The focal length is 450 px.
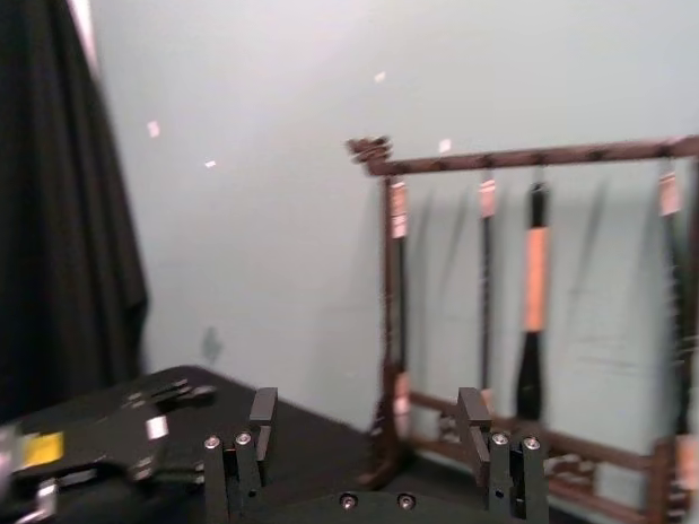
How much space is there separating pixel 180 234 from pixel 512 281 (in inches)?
24.55

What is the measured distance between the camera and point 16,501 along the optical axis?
0.977 feet

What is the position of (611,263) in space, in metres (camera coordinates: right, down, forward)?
(0.221, 0.001, 0.374)

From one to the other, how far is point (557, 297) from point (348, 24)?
0.384m

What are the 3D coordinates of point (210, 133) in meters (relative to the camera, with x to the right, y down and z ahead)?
(-0.228, -0.210, 0.726)

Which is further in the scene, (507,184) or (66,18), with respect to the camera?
(66,18)

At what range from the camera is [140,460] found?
1.043 feet

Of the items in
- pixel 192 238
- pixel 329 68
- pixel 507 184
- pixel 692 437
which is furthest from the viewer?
pixel 192 238

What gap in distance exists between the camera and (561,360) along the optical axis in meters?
0.410

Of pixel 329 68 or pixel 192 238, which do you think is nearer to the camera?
pixel 329 68

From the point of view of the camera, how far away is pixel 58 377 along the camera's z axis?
0.861 meters

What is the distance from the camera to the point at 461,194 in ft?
1.496

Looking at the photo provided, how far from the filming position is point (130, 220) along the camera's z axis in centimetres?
92.8

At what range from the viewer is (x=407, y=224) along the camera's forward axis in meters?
0.502

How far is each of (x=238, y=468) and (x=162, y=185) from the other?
0.815 m

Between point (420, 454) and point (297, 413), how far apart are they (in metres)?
0.197

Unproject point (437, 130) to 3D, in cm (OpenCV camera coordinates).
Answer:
(9.2, -13.8, 46.5)

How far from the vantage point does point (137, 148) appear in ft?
2.917

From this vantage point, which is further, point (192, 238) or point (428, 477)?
point (192, 238)

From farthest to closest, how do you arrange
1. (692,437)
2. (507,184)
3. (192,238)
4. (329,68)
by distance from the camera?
(192,238)
(329,68)
(507,184)
(692,437)

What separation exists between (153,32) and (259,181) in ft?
1.285

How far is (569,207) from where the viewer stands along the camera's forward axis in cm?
38.8

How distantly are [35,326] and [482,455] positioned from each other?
0.950 metres
